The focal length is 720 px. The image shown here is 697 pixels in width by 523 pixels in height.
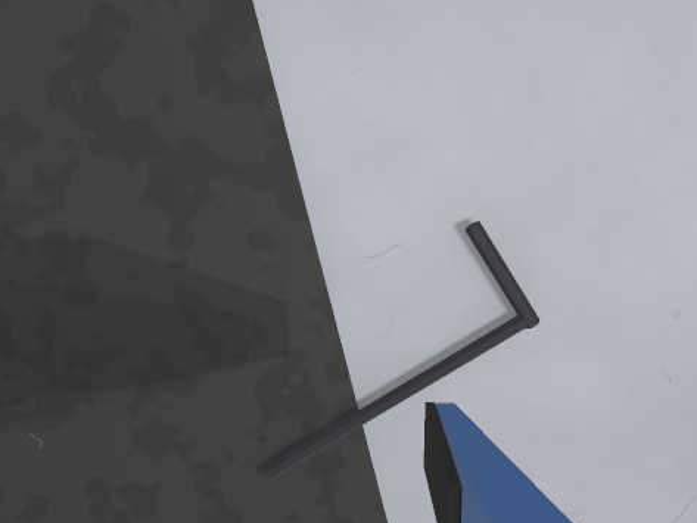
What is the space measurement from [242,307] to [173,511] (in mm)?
59

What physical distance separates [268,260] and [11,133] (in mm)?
66

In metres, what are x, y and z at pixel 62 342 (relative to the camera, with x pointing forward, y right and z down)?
(0.176, -0.070, 0.020)

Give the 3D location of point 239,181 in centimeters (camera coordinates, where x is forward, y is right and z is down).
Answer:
(16.7, -2.6, -1.9)

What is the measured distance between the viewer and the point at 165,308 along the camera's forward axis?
6.85 inches

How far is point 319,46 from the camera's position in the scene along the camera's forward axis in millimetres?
161

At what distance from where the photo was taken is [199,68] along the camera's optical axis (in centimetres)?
16.0

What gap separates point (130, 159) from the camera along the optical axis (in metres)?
0.17

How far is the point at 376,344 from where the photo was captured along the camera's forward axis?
7.02 inches

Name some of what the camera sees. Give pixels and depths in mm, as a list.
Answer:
- hex key (432, 373): 176 mm

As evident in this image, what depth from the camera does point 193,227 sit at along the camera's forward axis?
0.555 feet

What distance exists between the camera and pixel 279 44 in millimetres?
161

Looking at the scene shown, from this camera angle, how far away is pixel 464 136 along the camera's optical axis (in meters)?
0.17
